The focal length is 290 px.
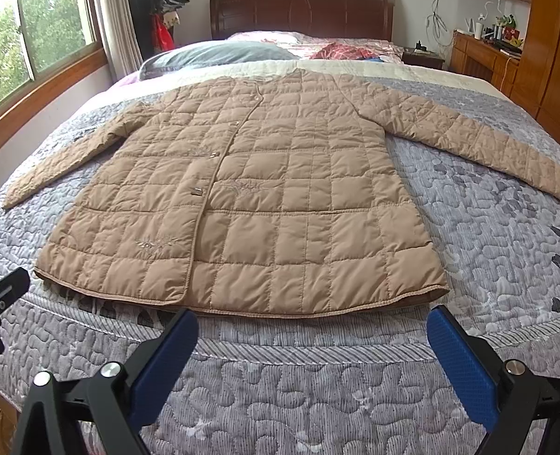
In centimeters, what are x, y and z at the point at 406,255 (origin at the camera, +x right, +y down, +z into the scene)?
(11.3, 2.5, 23.8)

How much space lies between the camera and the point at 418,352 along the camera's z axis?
204 mm

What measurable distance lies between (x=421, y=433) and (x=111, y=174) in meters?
0.492

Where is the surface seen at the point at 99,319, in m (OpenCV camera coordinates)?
(-0.196, 0.097, 0.250)

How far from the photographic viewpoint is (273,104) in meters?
0.499

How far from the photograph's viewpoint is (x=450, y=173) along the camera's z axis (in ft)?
1.133

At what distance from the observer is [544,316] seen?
0.193m

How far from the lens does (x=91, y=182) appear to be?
1.225 feet

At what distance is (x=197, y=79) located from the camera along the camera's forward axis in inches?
28.83

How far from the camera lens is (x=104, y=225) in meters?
0.316

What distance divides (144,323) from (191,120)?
379 mm

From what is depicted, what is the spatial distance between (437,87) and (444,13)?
2.569 metres

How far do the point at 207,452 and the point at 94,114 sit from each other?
88.2 centimetres

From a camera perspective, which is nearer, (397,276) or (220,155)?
(397,276)

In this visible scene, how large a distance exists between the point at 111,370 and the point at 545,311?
363 mm

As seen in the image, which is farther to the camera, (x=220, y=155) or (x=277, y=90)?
(x=277, y=90)

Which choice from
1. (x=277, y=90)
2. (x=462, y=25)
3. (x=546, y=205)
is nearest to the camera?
(x=546, y=205)

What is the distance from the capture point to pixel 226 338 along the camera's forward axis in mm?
232

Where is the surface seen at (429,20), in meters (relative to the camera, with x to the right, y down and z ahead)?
(1.433, -2.114, 2.008)

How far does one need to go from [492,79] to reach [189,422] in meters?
2.644

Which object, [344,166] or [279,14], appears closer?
[344,166]

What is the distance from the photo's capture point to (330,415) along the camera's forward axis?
0.181m

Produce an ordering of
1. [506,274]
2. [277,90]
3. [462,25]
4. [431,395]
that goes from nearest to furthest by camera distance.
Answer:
[431,395] < [506,274] < [277,90] < [462,25]
